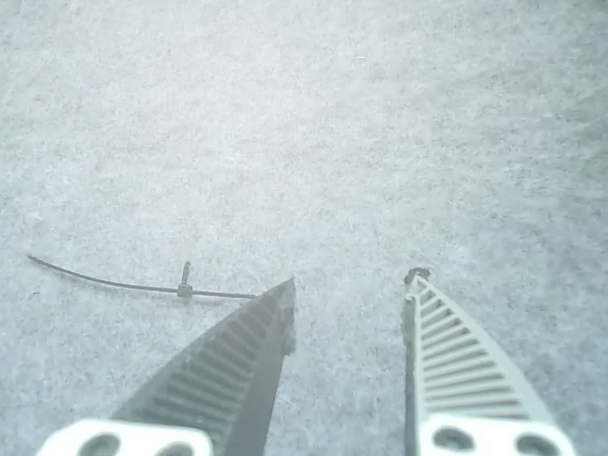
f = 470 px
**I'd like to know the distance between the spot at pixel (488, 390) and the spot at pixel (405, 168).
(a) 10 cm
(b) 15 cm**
a

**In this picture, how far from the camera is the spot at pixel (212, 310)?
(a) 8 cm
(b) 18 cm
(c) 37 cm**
b

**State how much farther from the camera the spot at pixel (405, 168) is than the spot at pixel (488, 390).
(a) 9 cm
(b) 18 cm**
a

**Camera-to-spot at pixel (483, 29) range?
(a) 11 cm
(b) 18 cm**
b

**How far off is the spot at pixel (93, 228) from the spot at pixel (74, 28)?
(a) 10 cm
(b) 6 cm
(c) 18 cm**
a

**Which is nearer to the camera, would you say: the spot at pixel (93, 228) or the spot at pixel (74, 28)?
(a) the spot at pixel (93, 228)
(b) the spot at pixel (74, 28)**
a

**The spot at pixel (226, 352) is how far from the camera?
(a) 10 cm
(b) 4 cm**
a

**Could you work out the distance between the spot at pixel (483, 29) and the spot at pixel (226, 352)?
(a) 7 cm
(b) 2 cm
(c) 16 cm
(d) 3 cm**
c

